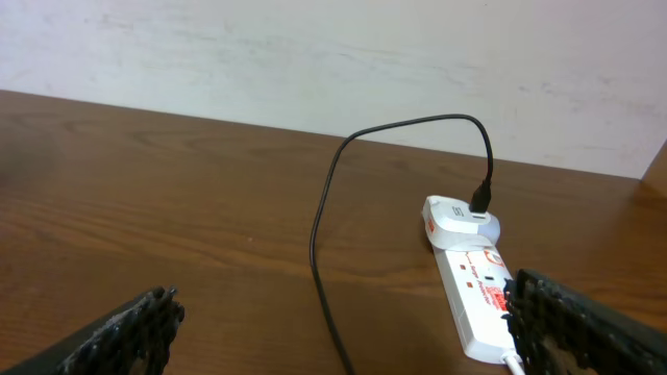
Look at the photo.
Operator: For this image, determine the depth of the spot at (547, 317). In millimetres, please. Just the number.
Robot: 76
Operator: What's the distance between the spot at (59, 243) and the spot at (423, 99) (millimetres)? Just the number.
Robot: 518
Operator: Could you work out the distance between the spot at (99, 60) and the spot at (568, 157) (millimetres)? Just the number.
Robot: 836
Operator: Along the viewing direction, how far away is the spot at (346, 310) (millimetres)? Just the number.
Robot: 291
Operator: The spot at (346, 310) is how far from the spot at (547, 317) (millimetres)? Just the number.
Robot: 231
Operator: Please compare the spot at (59, 243) and the spot at (423, 99) and say which is nearer to the camera.
Robot: spot at (59, 243)
Operator: So is the spot at (29, 116) further from the camera than 400 millimetres, would you say? Yes or no?
Robot: yes
